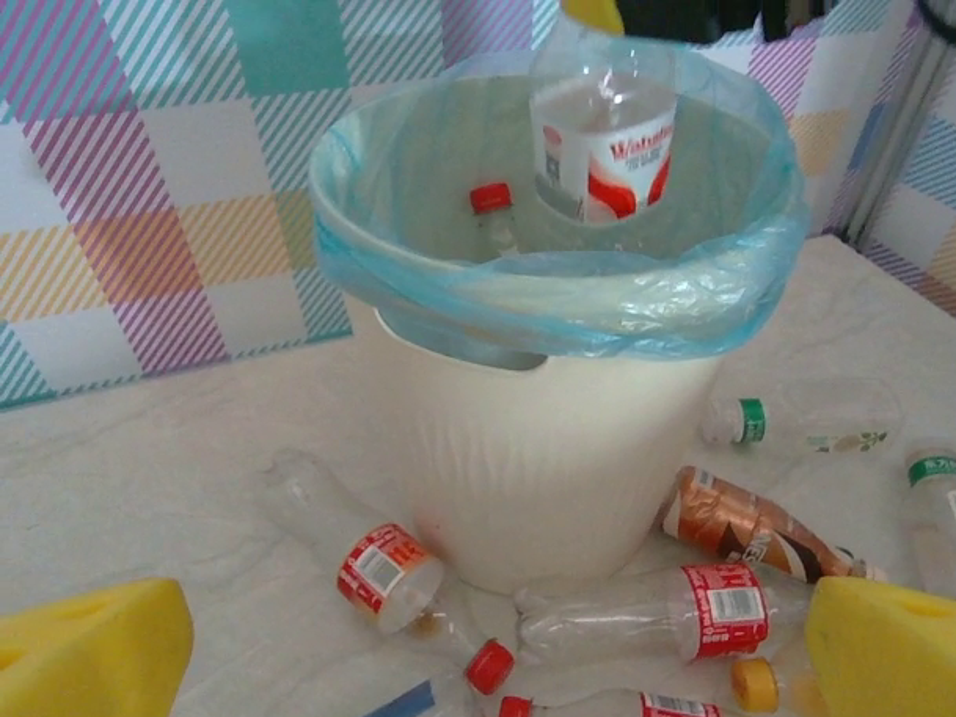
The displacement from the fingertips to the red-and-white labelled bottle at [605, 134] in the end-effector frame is fifty-two millimetres right, forty-nine millimetres up and two hundred thirty-nine millimetres forward.
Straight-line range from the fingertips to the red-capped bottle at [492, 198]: three hundred ninety-nine millimetres.
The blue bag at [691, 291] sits one hundred ninety-eight millimetres from the gripper's fingertips.
